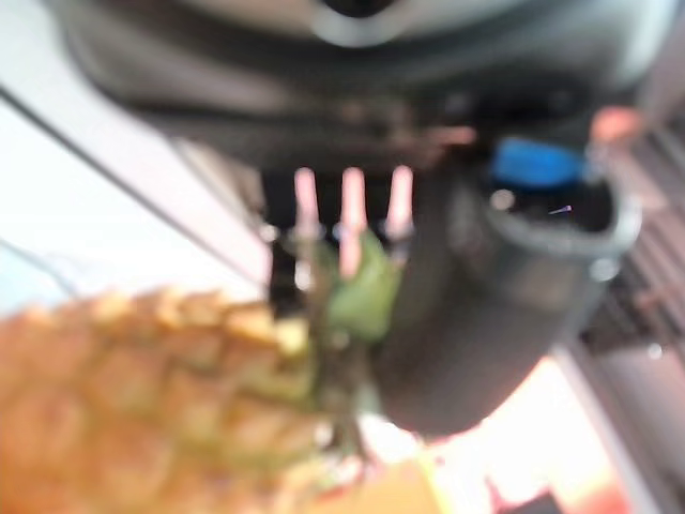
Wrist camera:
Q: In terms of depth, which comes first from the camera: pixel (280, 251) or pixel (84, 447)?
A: pixel (84, 447)
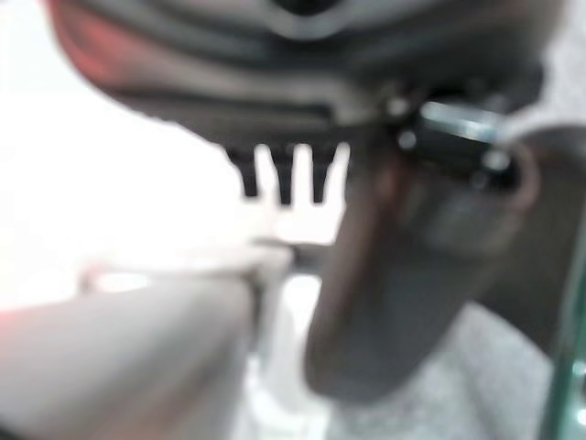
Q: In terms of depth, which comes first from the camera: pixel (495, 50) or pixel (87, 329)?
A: pixel (495, 50)
